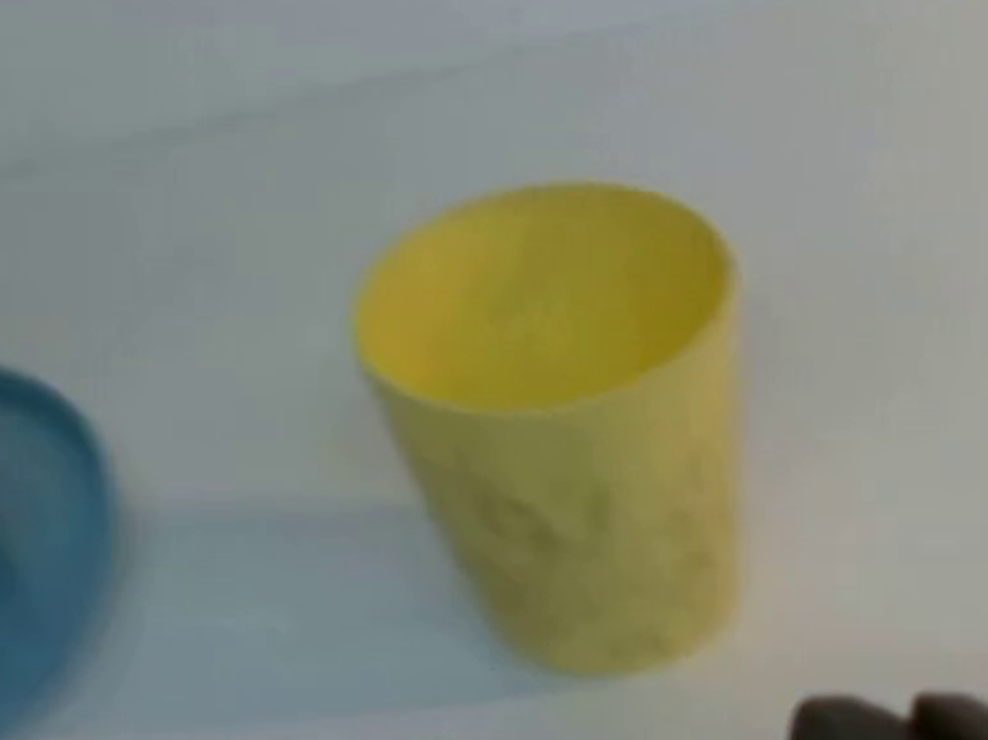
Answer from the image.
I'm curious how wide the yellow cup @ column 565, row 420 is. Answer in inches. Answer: The span of the yellow cup @ column 565, row 420 from edge to edge is 2.7 inches.
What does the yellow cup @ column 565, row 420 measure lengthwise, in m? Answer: Lengthwise, the yellow cup @ column 565, row 420 comes in at around 0.105 metres.
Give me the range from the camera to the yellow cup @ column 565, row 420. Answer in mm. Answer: The camera sees the yellow cup @ column 565, row 420 at a depth of 283 millimetres.
